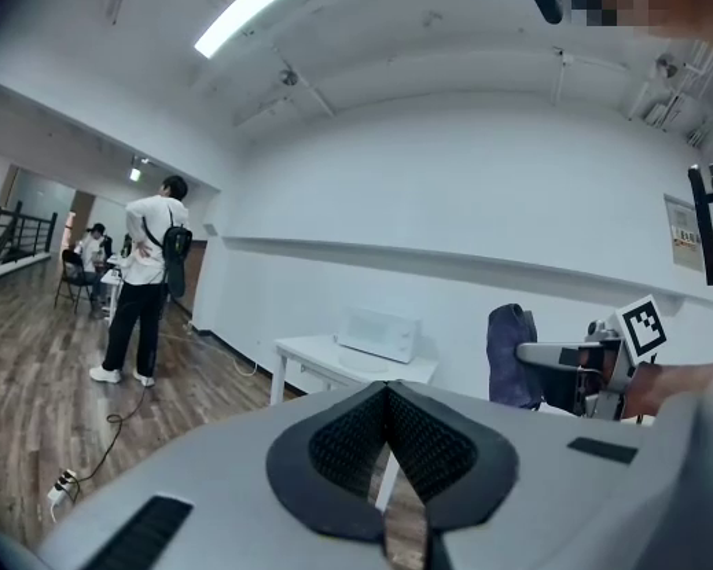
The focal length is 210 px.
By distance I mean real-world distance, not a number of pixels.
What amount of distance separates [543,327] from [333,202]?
194.2 centimetres

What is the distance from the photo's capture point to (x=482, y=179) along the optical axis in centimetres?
120.3

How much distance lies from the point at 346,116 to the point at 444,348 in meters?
2.574

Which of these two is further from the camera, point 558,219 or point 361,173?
point 361,173

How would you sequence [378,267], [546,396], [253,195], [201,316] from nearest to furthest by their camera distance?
[546,396] → [378,267] → [253,195] → [201,316]

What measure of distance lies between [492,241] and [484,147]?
78.5cm

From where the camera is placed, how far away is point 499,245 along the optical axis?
110.8 cm

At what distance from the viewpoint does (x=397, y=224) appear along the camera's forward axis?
4.850 ft

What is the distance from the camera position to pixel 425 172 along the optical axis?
4.681 feet

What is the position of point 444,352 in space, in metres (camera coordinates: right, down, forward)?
(0.607, 0.480, 1.333)

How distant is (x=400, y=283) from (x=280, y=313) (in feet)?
4.325

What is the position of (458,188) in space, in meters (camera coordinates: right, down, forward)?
(0.714, -0.696, 1.286)

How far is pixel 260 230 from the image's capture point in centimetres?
231.0

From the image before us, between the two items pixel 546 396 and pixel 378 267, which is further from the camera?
pixel 378 267

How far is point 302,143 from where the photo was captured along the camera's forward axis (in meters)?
2.243

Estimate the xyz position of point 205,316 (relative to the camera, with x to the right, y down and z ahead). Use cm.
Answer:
(-225.4, 47.0, 279.0)

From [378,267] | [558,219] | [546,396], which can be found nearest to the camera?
[546,396]

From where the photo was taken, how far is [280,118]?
2315 mm

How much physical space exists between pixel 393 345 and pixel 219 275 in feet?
9.547

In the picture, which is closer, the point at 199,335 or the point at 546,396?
the point at 546,396

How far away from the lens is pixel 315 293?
77.40 inches

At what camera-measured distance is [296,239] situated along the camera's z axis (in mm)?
1990

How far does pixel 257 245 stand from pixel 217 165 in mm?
1453
